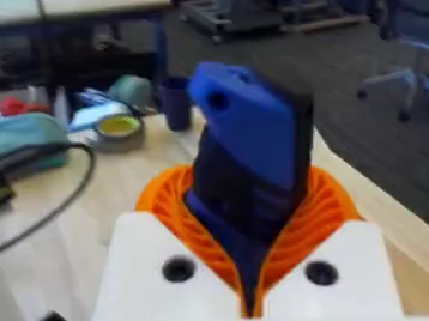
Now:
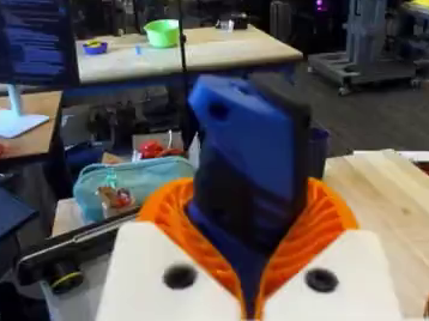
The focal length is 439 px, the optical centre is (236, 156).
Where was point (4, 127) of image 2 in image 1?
out of view
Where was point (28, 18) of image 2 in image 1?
out of view
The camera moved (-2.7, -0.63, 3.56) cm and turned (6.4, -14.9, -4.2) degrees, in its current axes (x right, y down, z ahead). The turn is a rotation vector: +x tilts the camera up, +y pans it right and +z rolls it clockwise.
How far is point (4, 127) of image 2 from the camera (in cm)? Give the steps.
Same point in image 1: out of view, so can't triangulate
Estimated depth ~ 113.5 cm
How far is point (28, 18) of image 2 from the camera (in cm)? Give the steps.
Same point in image 1: out of view, so can't triangulate
Estimated depth ~ 105.1 cm
